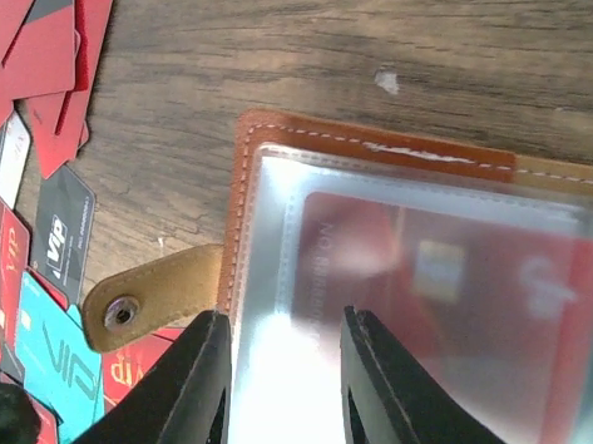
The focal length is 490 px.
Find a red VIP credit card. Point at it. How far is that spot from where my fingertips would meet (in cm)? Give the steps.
Where the fingertips would meet: at (285, 339), depth: about 9.5 cm
Red VIP credit card: at (487, 300), depth: about 8.6 cm
Ahead = object depth - fingertip depth = 8.6 - 9.5 = -0.9 cm
Right of the fingertips: about 3.6 cm
Down from the fingertips: about -1.0 cm
Straight-line distance = sqrt(ahead^2 + right^2 + down^2) = sqrt((-0.9)^2 + 3.6^2 + (-1.0)^2) = 3.8 cm
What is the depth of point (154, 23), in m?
0.178
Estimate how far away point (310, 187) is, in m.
0.097
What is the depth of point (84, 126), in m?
0.215
